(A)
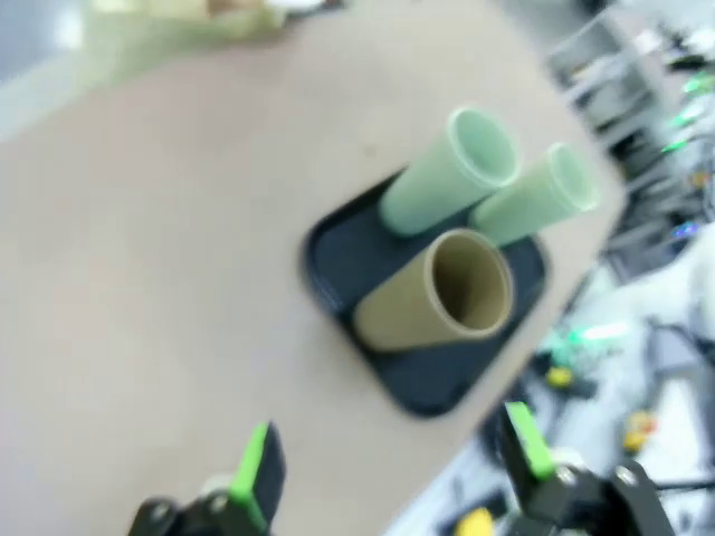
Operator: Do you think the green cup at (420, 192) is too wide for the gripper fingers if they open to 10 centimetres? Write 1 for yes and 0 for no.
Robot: 0
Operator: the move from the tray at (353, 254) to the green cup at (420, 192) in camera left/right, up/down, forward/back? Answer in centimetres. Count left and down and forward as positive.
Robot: -7.1, -6.3, -4.1
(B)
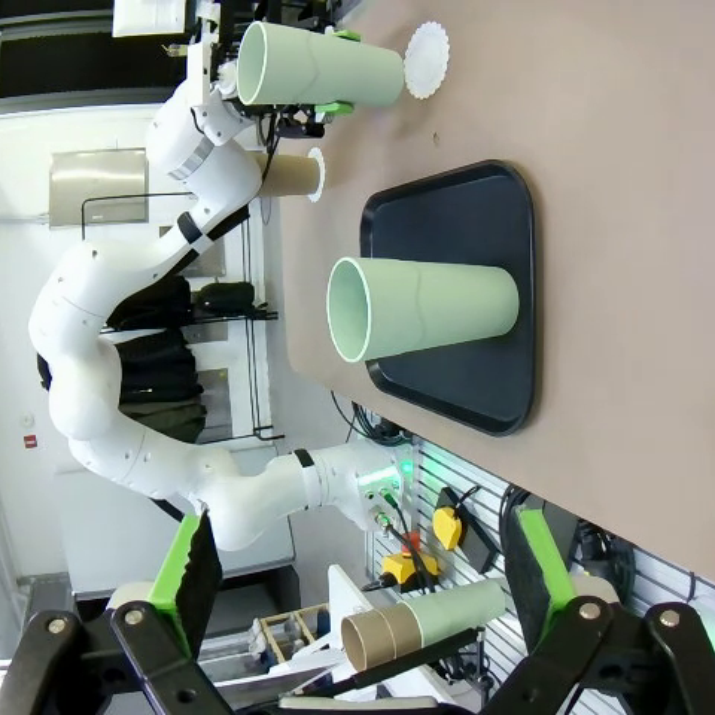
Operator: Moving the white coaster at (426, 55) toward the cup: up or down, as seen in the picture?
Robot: down
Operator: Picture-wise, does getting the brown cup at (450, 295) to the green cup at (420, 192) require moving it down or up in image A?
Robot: up
